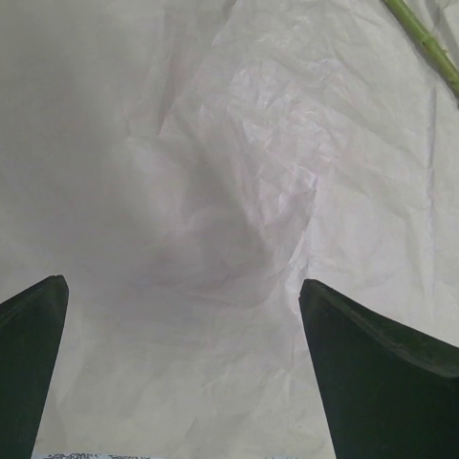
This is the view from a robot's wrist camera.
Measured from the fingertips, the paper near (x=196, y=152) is 6 cm away.
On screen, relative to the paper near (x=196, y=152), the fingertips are lower.
